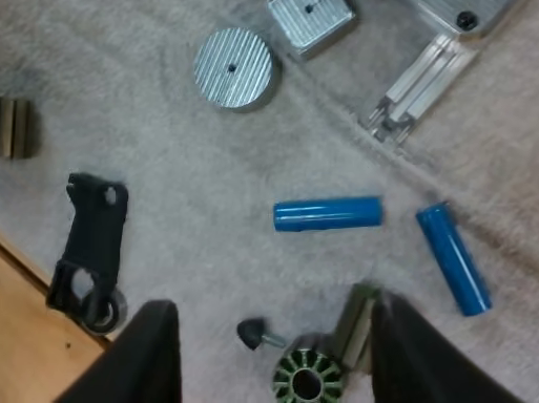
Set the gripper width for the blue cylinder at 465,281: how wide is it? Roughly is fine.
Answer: 16 mm
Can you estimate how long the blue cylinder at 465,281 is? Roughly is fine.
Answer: 65 mm
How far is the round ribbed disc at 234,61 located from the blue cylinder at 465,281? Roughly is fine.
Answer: 186 mm
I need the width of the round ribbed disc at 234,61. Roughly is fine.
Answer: 49 mm
